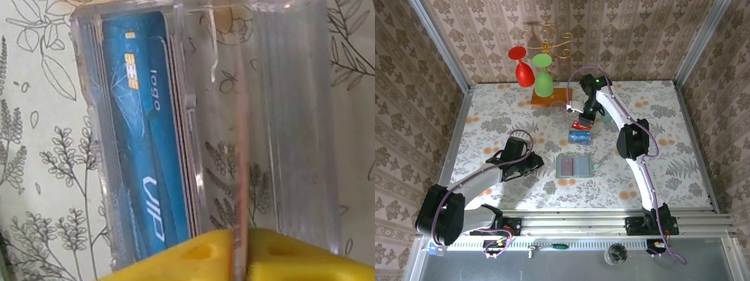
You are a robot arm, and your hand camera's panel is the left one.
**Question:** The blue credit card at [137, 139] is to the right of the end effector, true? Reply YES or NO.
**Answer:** NO.

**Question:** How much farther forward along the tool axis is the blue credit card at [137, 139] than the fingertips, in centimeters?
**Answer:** Roughly 4.9 centimeters.

